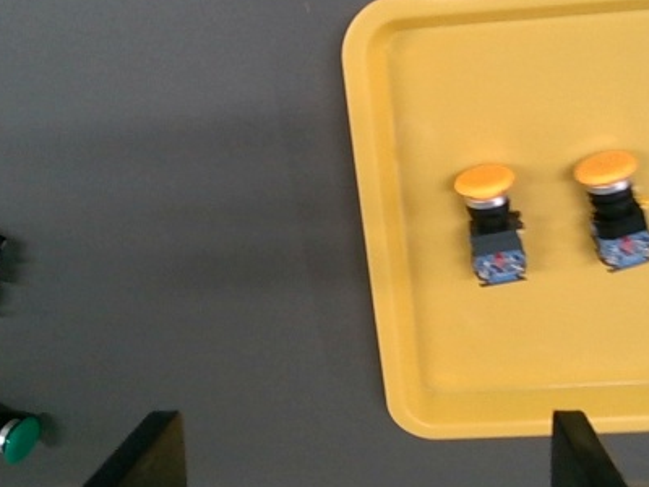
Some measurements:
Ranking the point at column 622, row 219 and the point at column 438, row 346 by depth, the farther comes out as the point at column 438, row 346.
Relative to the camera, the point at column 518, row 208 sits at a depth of 17 in.
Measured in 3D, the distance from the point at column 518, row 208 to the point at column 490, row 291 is 3 in.
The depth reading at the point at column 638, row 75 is 15 in.
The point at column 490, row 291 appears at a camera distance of 18 in.
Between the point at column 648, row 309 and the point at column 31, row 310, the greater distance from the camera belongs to the point at column 31, row 310.
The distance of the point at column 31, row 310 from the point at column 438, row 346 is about 13 in.
